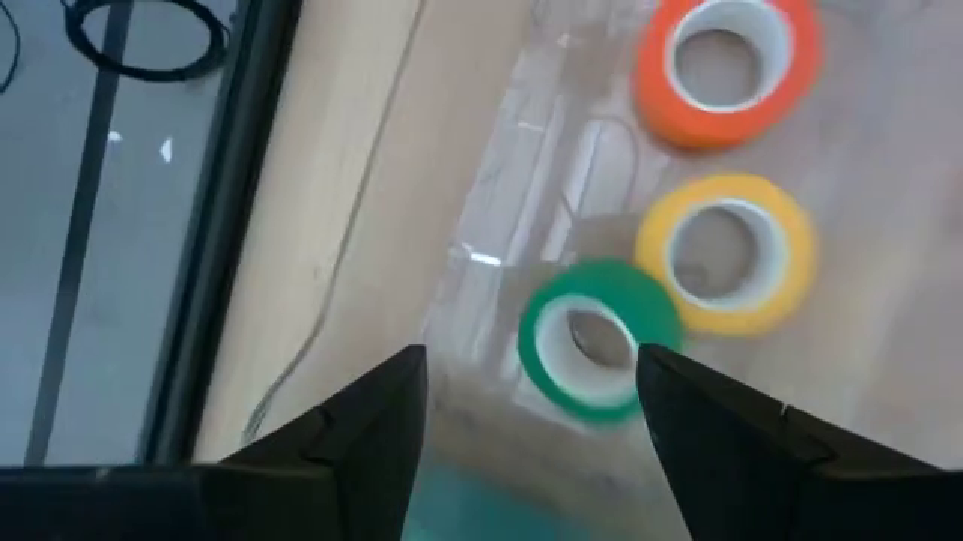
> If this photo were turned upside down, which would then appear lower in it: the orange-red roll at pixel (727,63) or the green tape roll at pixel (595,338)?
The orange-red roll
> If a waterline drawn on the image rose steadily from its bottom edge, which of the orange-red roll at pixel (727,63) or the green tape roll at pixel (595,338) would it reach last?
The orange-red roll
